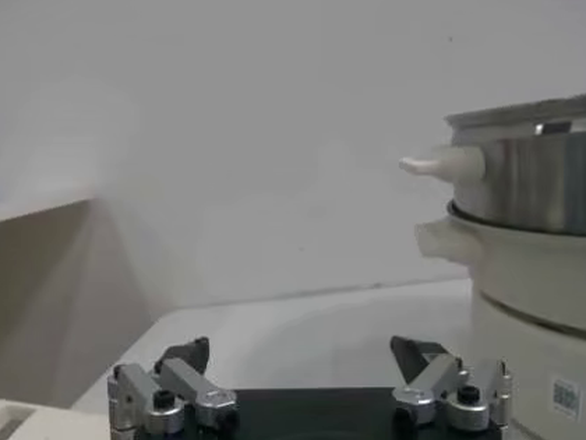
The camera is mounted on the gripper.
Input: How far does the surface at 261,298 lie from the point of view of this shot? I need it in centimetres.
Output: Around 70.2 cm
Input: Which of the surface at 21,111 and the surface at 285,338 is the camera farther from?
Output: The surface at 21,111
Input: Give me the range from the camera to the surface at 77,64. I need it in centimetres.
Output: Around 66.1 cm
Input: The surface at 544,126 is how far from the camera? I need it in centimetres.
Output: Around 25.3 cm
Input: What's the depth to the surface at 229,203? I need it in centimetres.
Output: Around 67.8 cm
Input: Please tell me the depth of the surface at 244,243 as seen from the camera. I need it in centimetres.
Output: Around 68.8 cm
